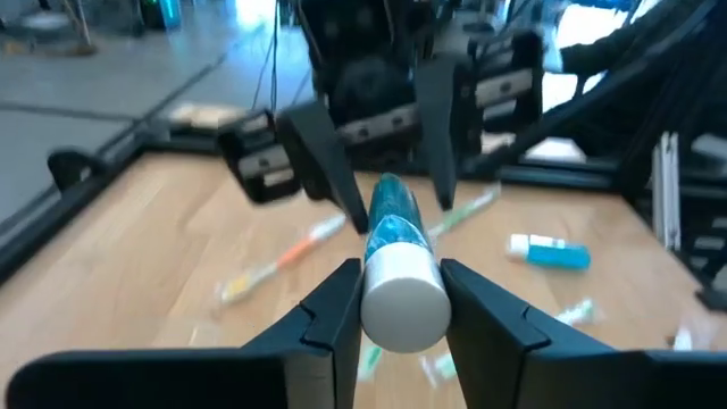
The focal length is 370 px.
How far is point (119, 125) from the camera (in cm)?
232.3
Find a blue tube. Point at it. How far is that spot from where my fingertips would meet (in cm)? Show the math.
Where the fingertips would meet: at (400, 272), depth ≈ 11.0 cm
Blue tube: at (392, 261), depth ≈ 8.9 cm
Forward = object depth − fingertip depth = 8.9 − 11.0 = -2.1 cm
Right of the fingertips ≈ -0.4 cm
Down from the fingertips ≈ -0.6 cm
Distance = √(forward² + right² + down²) = √((-2.1)² + (-0.4)² + (-0.6)²) = 2.2 cm
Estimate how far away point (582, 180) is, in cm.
55.4
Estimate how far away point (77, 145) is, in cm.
208.6
